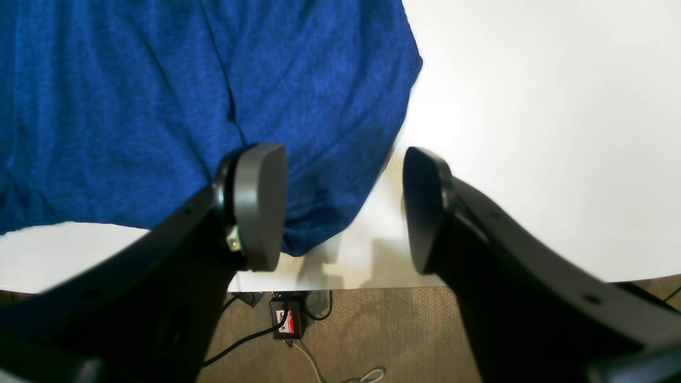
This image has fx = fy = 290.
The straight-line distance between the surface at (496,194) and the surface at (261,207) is 0.16 metres.
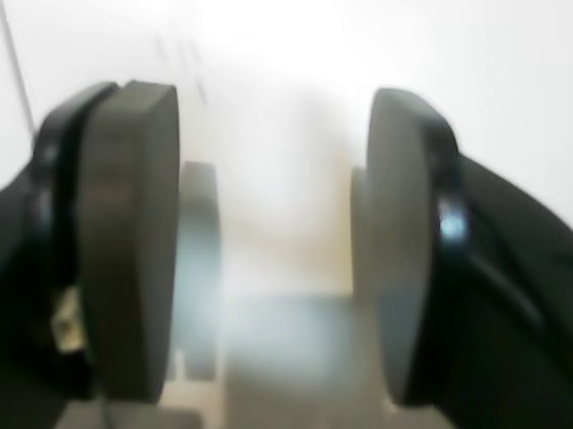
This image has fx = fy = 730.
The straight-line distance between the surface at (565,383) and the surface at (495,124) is 0.10 metres.
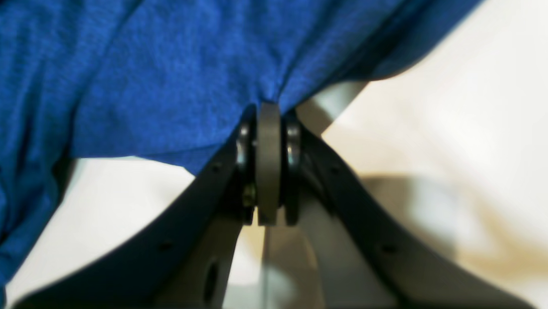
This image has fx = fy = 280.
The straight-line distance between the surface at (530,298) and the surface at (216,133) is 0.14 metres.
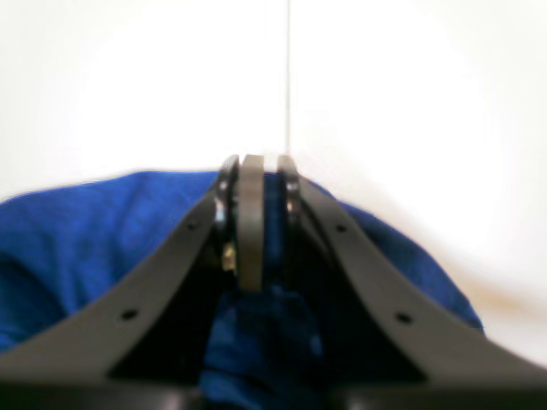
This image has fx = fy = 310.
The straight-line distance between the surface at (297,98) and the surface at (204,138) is 0.05 metres.
